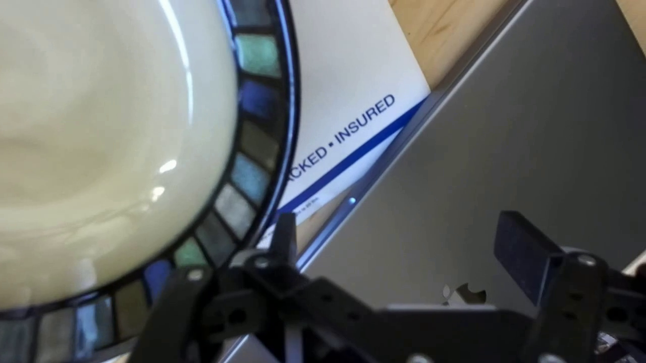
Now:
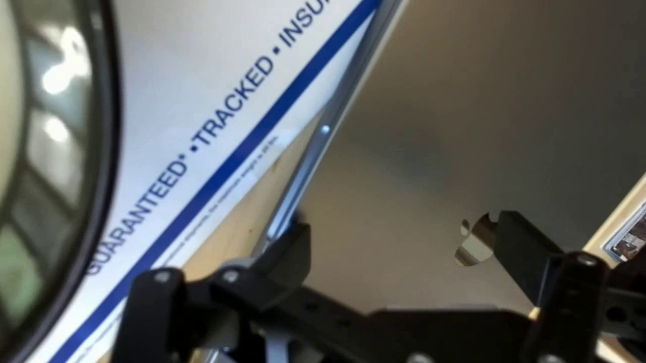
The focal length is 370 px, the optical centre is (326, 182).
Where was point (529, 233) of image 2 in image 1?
on the gripper
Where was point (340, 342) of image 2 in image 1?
on the gripper
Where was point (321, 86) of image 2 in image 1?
[350, 170]
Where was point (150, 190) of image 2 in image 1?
hidden
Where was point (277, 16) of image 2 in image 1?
[330, 125]
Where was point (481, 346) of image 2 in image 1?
on the gripper
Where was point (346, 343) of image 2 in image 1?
on the gripper
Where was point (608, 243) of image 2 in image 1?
hidden
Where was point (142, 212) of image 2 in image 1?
hidden
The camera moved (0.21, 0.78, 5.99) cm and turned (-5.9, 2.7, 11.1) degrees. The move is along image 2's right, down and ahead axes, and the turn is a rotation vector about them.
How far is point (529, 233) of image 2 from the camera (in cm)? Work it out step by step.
In image 1: it moves with the camera, so can't triangulate
Estimated depth ≈ 13.6 cm
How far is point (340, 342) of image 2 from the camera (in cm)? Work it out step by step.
In image 1: it moves with the camera, so can't triangulate
Estimated depth ≈ 7.9 cm
